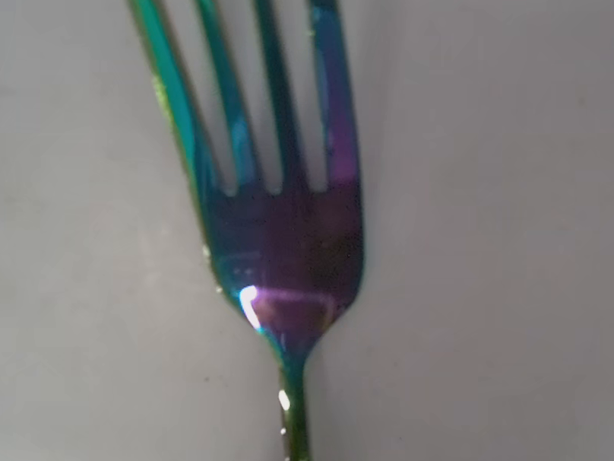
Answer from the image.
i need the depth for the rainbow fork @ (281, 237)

7.5 centimetres

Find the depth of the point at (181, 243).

8.0 centimetres

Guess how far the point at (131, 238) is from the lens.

8.0 centimetres

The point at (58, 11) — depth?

7.1 centimetres

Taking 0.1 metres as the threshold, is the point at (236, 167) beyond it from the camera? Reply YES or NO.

NO

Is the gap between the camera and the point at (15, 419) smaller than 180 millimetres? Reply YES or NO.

YES

